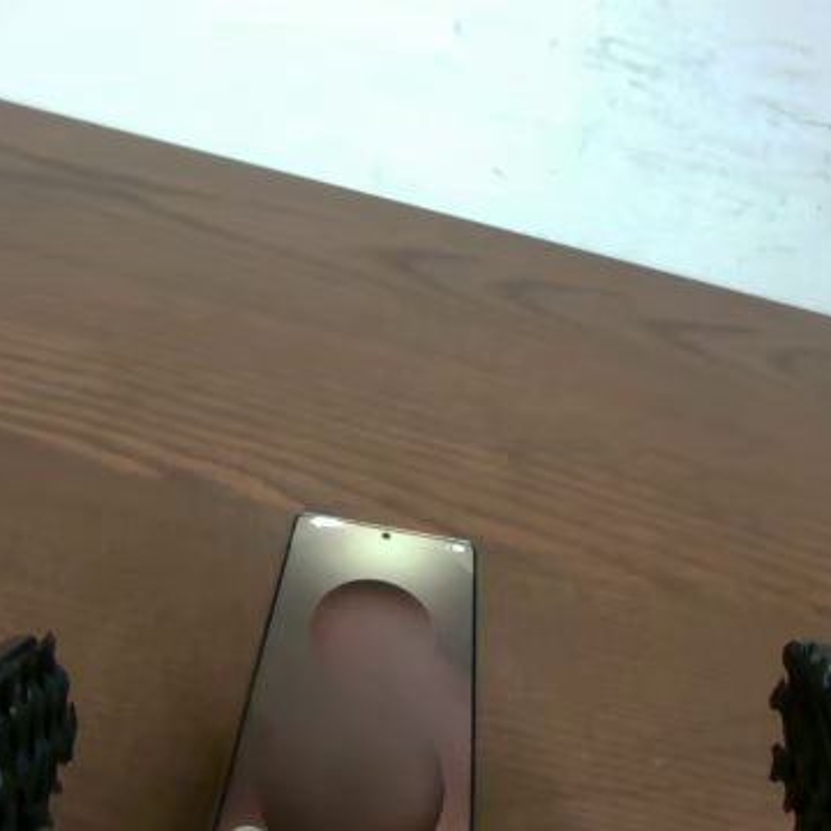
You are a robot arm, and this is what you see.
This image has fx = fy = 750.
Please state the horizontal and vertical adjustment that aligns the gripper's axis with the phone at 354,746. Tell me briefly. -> The move is 0.028 metres left and 0.136 metres down.
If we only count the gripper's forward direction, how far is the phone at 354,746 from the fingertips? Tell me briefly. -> That'd be 0.104 metres.
